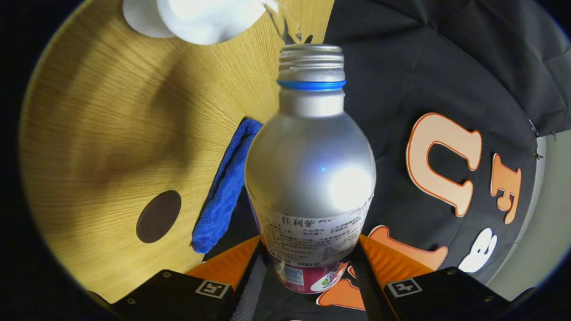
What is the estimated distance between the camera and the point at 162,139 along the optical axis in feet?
0.551

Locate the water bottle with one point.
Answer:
[310, 169]

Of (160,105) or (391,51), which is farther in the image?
(391,51)

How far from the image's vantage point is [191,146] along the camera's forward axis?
0.226 metres

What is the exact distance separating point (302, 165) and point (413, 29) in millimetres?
707

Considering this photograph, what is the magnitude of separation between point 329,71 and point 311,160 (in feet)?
0.130

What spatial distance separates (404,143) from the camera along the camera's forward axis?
1.519 feet

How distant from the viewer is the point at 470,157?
1.395 ft

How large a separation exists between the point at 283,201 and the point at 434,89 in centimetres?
64.6

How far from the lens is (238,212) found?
20.89 inches

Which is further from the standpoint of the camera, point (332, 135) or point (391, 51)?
point (391, 51)

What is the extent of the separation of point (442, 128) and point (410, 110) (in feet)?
0.410

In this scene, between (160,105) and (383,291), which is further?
(160,105)

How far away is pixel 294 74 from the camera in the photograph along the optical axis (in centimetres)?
7.0

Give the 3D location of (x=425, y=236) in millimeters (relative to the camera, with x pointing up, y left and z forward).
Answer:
(-261, -392, 426)

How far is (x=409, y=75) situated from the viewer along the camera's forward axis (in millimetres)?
459

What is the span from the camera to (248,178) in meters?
0.087

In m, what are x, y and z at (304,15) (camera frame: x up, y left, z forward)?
(0.345, -0.029, 0.306)
